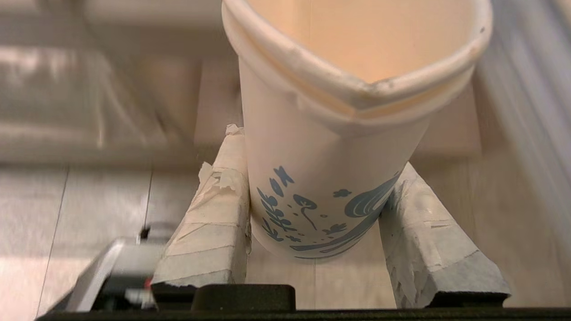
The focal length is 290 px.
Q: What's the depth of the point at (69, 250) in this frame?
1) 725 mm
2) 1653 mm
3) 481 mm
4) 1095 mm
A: 4) 1095 mm
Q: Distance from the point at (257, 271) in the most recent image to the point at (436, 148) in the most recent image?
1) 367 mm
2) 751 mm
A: 2) 751 mm
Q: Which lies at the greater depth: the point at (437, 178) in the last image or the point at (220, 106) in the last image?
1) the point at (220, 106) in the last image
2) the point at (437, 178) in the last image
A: 2) the point at (437, 178) in the last image
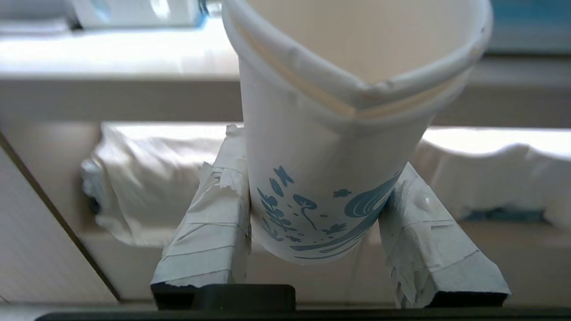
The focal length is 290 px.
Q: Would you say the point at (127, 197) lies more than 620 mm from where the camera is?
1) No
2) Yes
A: 2) Yes
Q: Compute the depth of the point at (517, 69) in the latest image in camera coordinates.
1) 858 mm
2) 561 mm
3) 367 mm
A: 2) 561 mm
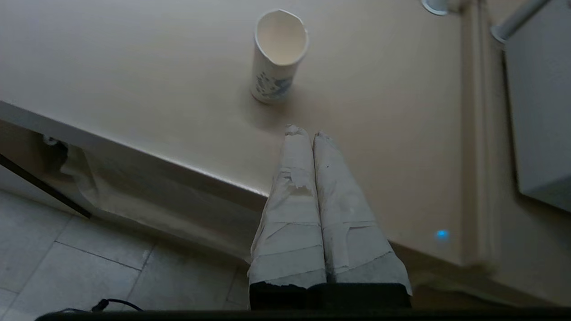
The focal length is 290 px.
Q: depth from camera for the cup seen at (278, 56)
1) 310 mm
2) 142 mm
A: 1) 310 mm
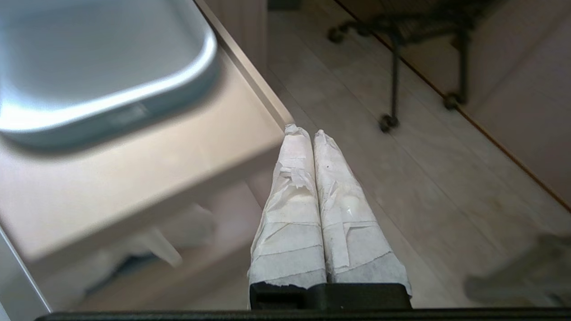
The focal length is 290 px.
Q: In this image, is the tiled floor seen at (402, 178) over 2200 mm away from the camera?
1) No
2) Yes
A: 1) No
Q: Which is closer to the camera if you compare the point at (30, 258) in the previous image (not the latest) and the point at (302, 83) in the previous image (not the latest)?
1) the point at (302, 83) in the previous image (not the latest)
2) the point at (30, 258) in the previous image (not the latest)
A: 1) the point at (302, 83) in the previous image (not the latest)
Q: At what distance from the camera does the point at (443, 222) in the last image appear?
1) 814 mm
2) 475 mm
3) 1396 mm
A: 3) 1396 mm
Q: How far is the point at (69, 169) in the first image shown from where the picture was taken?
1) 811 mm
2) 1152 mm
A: 2) 1152 mm
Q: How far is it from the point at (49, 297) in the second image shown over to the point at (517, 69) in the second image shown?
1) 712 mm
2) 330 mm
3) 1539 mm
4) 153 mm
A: 3) 1539 mm
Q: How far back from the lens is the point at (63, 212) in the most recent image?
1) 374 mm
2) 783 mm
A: 1) 374 mm
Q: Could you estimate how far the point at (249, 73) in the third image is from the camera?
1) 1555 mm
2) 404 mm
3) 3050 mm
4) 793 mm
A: 2) 404 mm
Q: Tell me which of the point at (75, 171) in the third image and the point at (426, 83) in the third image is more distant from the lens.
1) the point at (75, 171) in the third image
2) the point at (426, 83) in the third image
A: 1) the point at (75, 171) in the third image
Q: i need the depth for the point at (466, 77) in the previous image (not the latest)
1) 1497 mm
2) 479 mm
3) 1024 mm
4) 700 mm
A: 2) 479 mm
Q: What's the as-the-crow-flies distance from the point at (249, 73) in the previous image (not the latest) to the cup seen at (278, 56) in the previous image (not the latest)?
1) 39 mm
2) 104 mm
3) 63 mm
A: 2) 104 mm
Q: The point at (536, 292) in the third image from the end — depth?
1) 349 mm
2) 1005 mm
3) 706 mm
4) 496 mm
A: 2) 1005 mm
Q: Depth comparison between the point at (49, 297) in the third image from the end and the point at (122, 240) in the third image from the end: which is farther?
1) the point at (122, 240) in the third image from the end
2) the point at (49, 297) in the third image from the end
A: 2) the point at (49, 297) in the third image from the end
